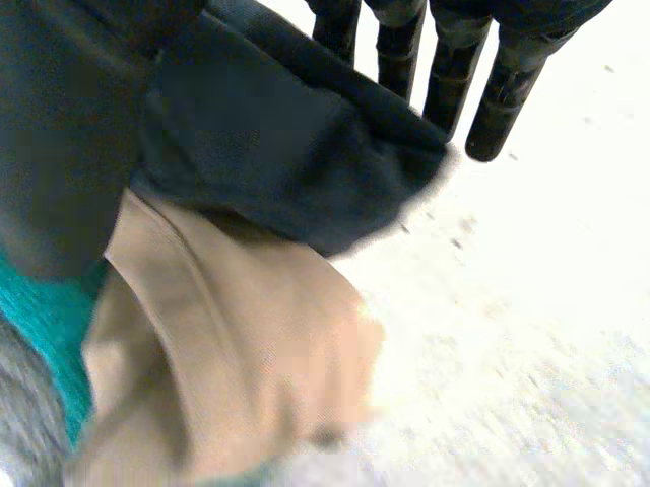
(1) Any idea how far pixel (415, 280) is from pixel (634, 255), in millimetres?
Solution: 295
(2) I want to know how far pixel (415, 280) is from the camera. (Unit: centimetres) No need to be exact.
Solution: 57
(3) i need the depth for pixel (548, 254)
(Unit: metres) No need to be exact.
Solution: 0.55
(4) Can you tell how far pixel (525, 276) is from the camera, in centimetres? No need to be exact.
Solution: 56
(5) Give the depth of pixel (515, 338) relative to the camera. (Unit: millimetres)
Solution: 560
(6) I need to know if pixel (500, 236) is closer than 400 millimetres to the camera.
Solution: No
